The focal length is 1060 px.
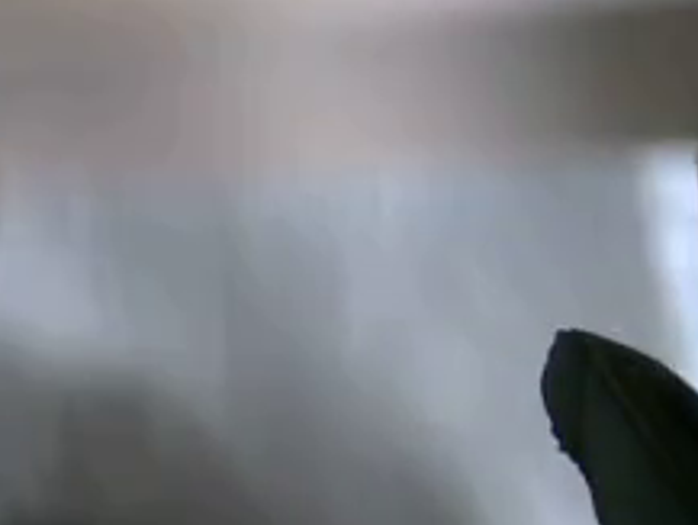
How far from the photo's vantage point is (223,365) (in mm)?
702

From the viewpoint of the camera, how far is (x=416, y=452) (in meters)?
0.694

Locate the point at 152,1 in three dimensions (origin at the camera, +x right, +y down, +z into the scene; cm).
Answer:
(-5.7, -7.6, 31.0)

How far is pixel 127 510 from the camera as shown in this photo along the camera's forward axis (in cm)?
70.0

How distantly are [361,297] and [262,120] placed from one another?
16.6 centimetres

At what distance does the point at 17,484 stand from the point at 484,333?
328 mm

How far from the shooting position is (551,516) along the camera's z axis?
0.688 meters

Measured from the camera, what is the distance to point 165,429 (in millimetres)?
701

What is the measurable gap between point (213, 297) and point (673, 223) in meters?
0.277

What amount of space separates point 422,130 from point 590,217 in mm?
164

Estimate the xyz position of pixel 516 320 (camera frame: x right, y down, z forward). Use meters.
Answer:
(0.098, 0.037, 0.694)

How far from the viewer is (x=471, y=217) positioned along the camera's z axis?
699mm

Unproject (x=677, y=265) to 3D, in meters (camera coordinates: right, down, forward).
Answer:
(0.186, 0.005, 0.691)

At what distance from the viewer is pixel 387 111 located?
57.4 cm

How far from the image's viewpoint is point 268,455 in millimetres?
698

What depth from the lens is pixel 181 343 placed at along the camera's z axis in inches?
27.72
